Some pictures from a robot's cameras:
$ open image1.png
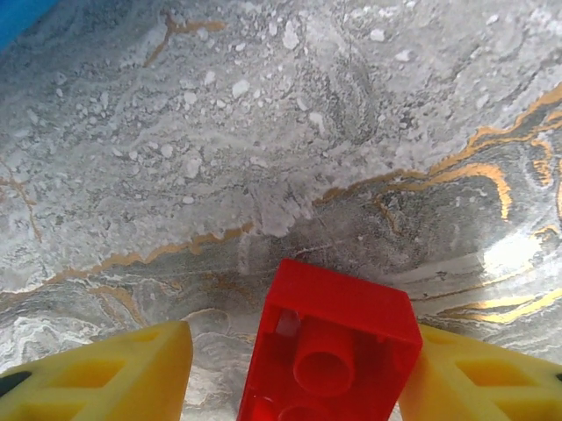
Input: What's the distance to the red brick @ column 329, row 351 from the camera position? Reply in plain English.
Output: The camera's distance to the red brick @ column 329, row 351 comes out to 6.7 cm.
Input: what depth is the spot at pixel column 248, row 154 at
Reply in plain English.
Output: The spot at pixel column 248, row 154 lies at roughly 8.3 cm from the camera.
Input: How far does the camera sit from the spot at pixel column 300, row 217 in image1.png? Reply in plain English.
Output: The spot at pixel column 300, row 217 in image1.png sits 8.6 cm from the camera.
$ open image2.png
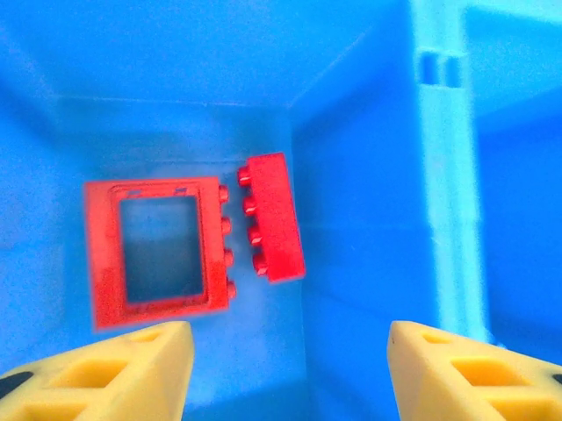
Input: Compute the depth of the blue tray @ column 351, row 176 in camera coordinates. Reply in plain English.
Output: Relative to the camera, the blue tray @ column 351, row 176 sits at a depth of 15.2 cm.
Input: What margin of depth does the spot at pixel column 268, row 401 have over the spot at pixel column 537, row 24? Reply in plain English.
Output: Relative to the spot at pixel column 537, row 24, the spot at pixel column 268, row 401 is further back by 6.5 cm.
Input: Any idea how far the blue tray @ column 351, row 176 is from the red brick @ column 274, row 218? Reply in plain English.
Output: The blue tray @ column 351, row 176 and the red brick @ column 274, row 218 are 4.6 cm apart.
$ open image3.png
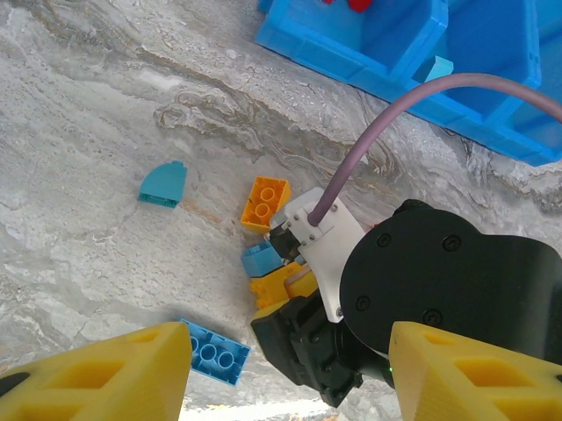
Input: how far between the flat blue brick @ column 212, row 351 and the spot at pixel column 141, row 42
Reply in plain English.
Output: From the flat blue brick @ column 212, row 351 to the spot at pixel column 141, row 42 it is 27.9 cm.
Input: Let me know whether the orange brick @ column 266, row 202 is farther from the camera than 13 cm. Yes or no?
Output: yes
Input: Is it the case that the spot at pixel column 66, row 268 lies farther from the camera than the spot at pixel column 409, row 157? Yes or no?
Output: no
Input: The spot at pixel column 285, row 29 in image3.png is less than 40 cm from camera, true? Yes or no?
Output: yes
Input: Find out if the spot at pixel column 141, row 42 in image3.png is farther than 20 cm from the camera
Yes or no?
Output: yes
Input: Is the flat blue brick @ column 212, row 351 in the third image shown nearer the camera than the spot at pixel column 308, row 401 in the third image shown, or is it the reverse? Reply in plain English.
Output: Of the flat blue brick @ column 212, row 351 in the third image shown and the spot at pixel column 308, row 401 in the third image shown, nearest the camera position is the flat blue brick @ column 212, row 351 in the third image shown.
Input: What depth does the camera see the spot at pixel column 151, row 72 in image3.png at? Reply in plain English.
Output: Judging by eye, the spot at pixel column 151, row 72 in image3.png is 31.0 cm from the camera.
